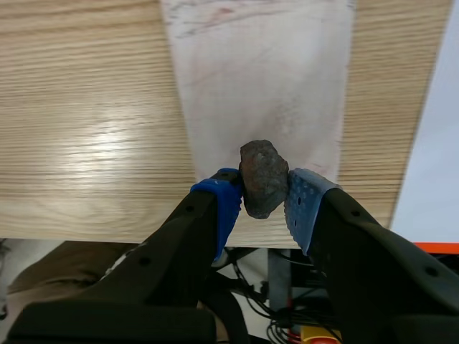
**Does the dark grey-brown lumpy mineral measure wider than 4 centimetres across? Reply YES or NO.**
NO

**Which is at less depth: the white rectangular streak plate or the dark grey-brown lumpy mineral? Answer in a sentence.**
Pretty sure it's the white rectangular streak plate.

